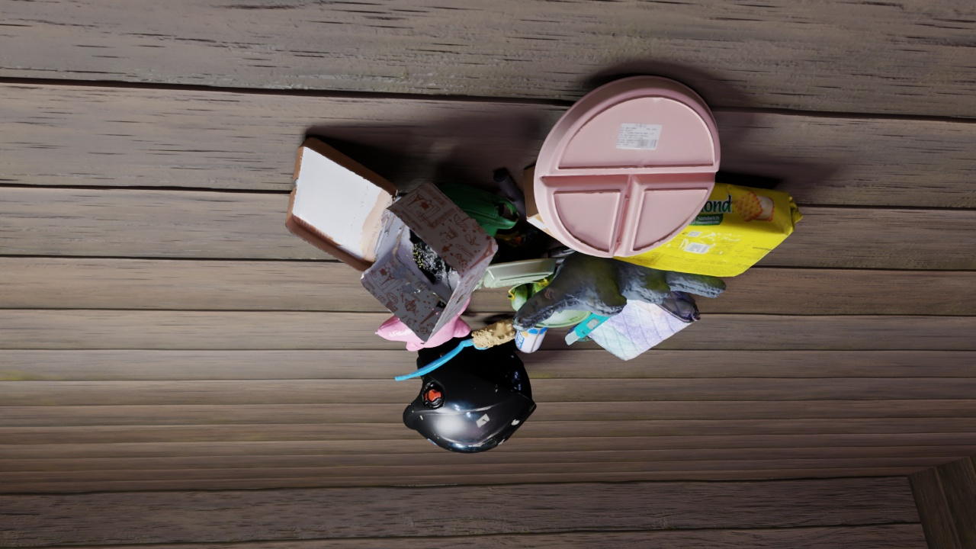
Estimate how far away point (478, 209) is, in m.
0.93
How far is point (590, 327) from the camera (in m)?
1.24
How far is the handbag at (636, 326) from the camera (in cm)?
123.7
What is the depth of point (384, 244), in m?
0.85
